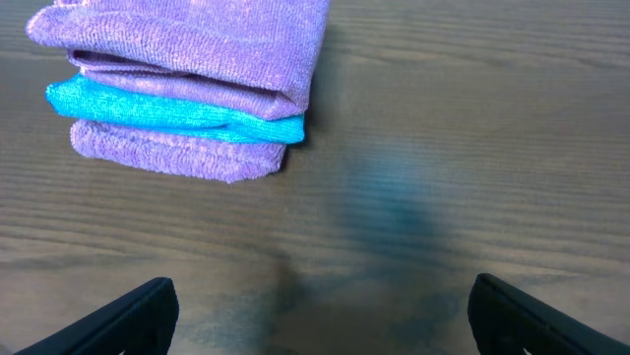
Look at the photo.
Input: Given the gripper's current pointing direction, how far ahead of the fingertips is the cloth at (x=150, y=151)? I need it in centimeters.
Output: 13.1cm
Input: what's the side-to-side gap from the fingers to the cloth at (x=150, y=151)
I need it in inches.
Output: 4.5in to the left
